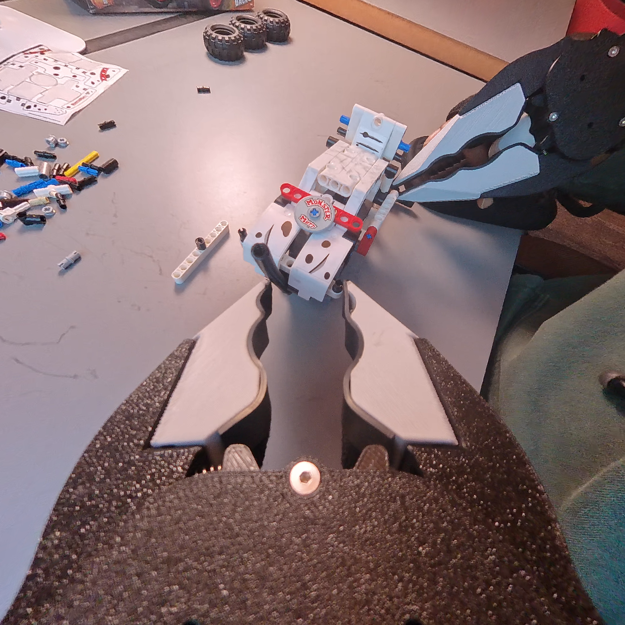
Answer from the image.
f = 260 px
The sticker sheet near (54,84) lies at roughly 294 mm from the camera.
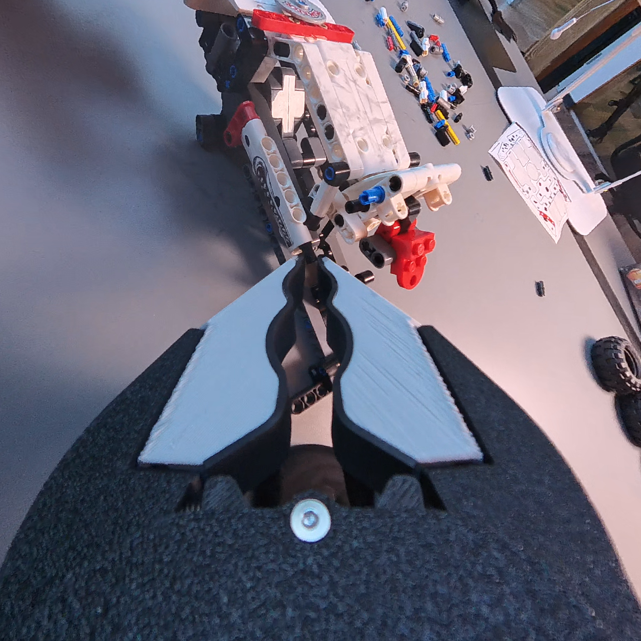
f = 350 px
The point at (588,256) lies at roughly 448 mm from the camera.
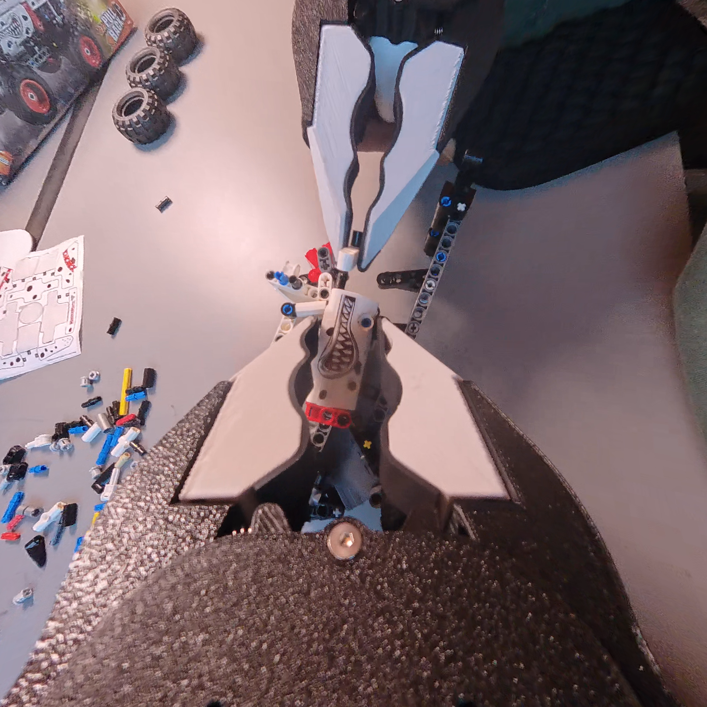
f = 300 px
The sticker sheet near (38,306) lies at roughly 295 mm from the camera.
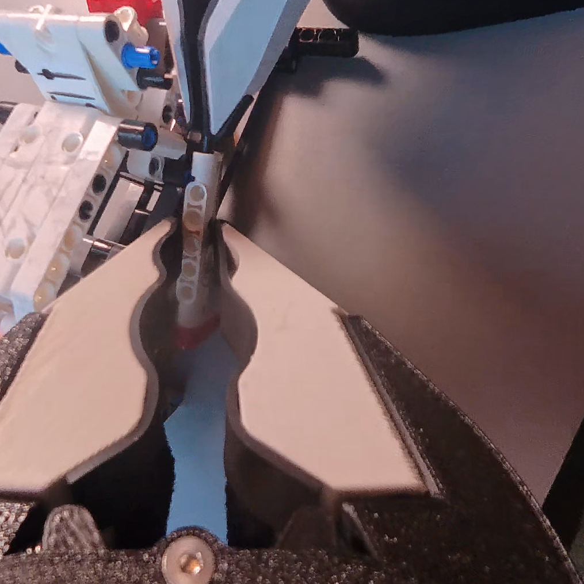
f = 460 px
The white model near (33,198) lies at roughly 111 mm from the camera.
